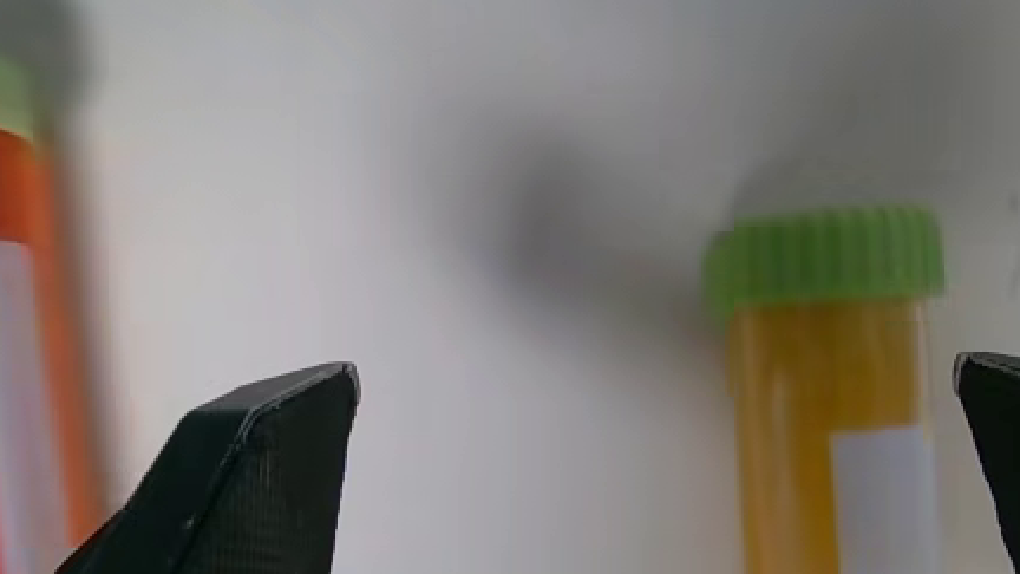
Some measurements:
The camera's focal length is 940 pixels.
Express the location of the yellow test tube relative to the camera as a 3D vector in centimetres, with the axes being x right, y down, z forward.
[3.4, -0.9, 13.2]

